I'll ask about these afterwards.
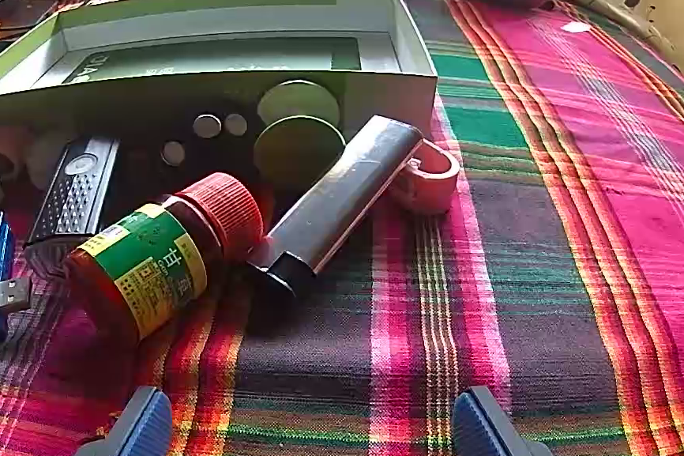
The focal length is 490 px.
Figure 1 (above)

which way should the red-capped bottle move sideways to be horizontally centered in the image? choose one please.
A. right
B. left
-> A. right
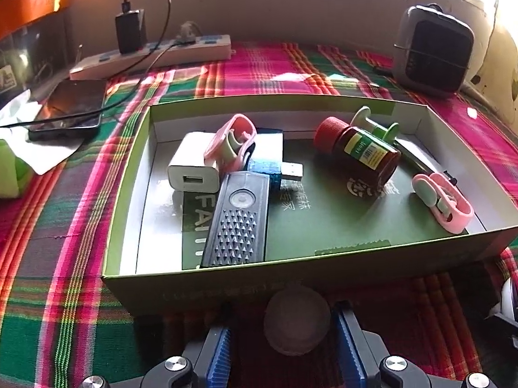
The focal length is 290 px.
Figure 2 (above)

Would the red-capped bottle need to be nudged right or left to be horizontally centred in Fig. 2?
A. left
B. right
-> A. left
